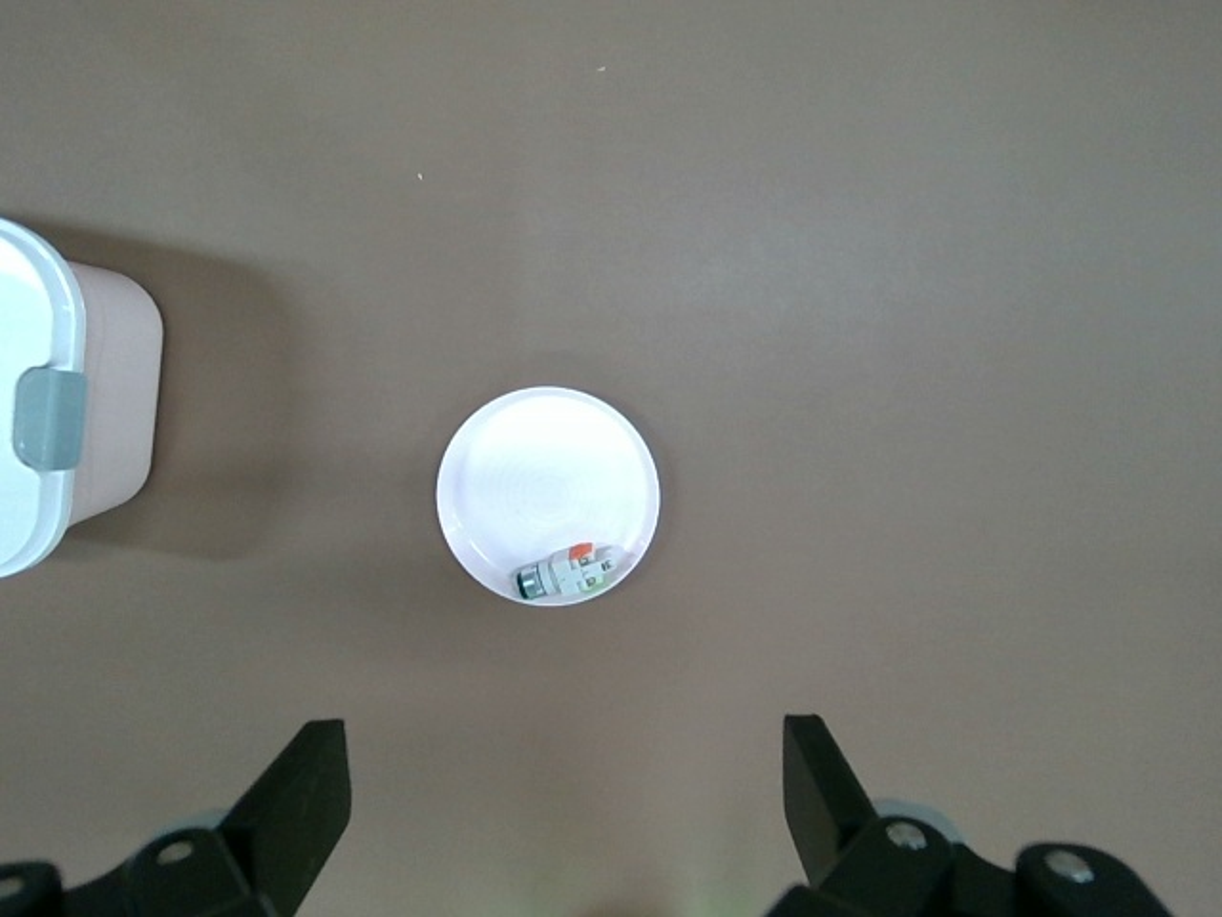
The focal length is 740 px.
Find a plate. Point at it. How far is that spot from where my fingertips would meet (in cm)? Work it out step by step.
Where the fingertips would meet: at (566, 730), depth: about 16.4 cm
Plate: at (548, 472), depth: about 62.5 cm
Ahead = object depth - fingertip depth = 62.5 - 16.4 = 46.1 cm
Right of the fingertips: about -4.5 cm
Down from the fingertips: about -5.0 cm
Total distance = sqrt(ahead^2 + right^2 + down^2) = sqrt(46.1^2 + (-4.5)^2 + (-5.0)^2) = 46.6 cm
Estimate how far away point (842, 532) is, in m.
0.63
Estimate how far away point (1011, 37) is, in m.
0.58
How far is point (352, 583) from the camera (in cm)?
64.4
